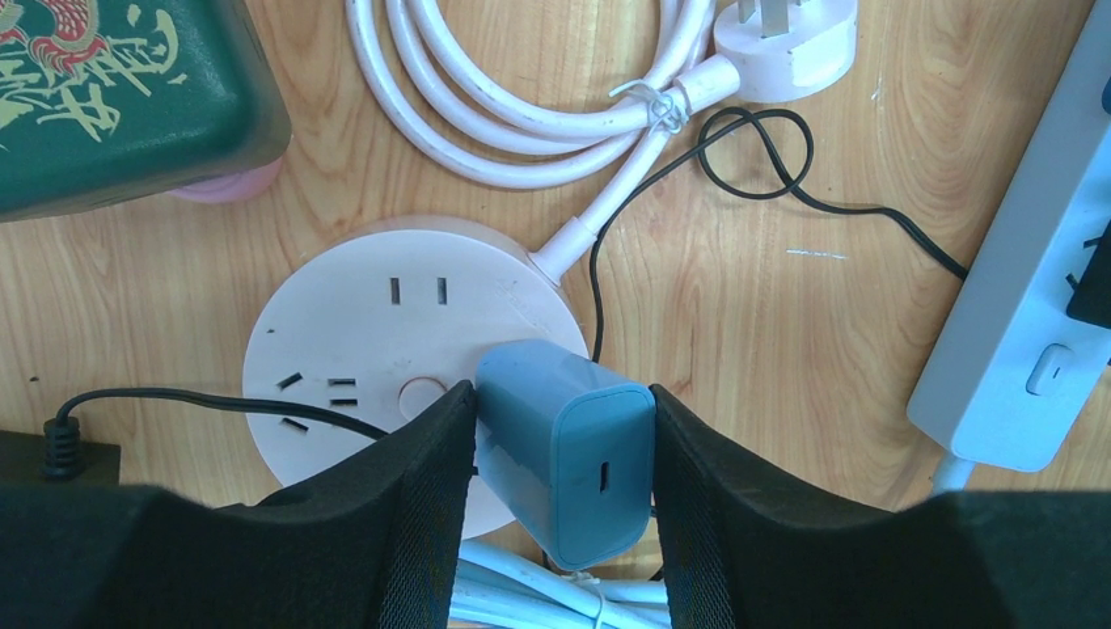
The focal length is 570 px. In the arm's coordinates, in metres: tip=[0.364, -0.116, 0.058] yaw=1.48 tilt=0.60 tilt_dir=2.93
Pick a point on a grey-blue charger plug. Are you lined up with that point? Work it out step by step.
Grey-blue charger plug: pixel (565, 413)
Going straight down, the gripper lands at: (562, 390)
Offset right in the picture ~ -0.002 m
Offset up in the picture ~ 0.010 m (measured in the arm's xy plane; from this camera angle, the point appears below the landing spot)
Picture right, in the arm's axes = (cos(yaw), sin(yaw)) = (cos(1.48), sin(1.48)) = (0.091, 0.996)
Picture up, in the arm's axes = (-sin(yaw), cos(yaw)) = (-0.996, 0.091)
Move = offset right * picture right + offset up * picture up = -0.002 * (0.091, 0.996) + 0.010 * (-0.996, 0.091) = (-0.010, -0.001) m
Goal = tip + move = (0.364, -0.116) + (-0.010, -0.001) = (0.354, -0.117) m
Distance to move = sqrt((-0.010)**2 + (-0.001)**2) = 0.010 m
Lined up (within 0.02 m)? 0.010 < 0.02, so yes
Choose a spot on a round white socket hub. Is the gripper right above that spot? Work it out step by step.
Round white socket hub: pixel (383, 320)
Going straight down, the gripper lands at: (562, 390)
Offset right in the picture ~ -0.049 m
Offset up in the picture ~ 0.015 m
Picture right, in the arm's axes = (cos(yaw), sin(yaw)) = (cos(1.48), sin(1.48)) = (0.091, 0.996)
Picture up, in the arm's axes = (-sin(yaw), cos(yaw)) = (-0.996, 0.091)
Move = offset right * picture right + offset up * picture up = -0.049 * (0.091, 0.996) + 0.015 * (-0.996, 0.091) = (-0.019, -0.047) m
Goal = tip + move = (0.364, -0.116) + (-0.019, -0.047) = (0.345, -0.163) m
Distance to move = sqrt((-0.019)**2 + (-0.047)**2) = 0.051 m
Lined up (within 0.02 m)? 0.051 >= 0.02, so no
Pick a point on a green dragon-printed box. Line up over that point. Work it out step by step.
Green dragon-printed box: pixel (144, 110)
Going straight down, the gripper lands at: (562, 390)
Offset right in the picture ~ -0.066 m
Offset up in the picture ~ 0.064 m
Picture right, in the arm's axes = (cos(yaw), sin(yaw)) = (cos(1.48), sin(1.48)) = (0.091, 0.996)
Picture up, in the arm's axes = (-sin(yaw), cos(yaw)) = (-0.996, 0.091)
Move = offset right * picture right + offset up * picture up = -0.066 * (0.091, 0.996) + 0.064 * (-0.996, 0.091) = (-0.070, -0.060) m
Goal = tip + move = (0.364, -0.116) + (-0.070, -0.060) = (0.294, -0.176) m
Distance to move = sqrt((-0.070)**2 + (-0.060)**2) = 0.092 m
Lined up to begin with (within 0.02 m)? 0.092 >= 0.02, so no
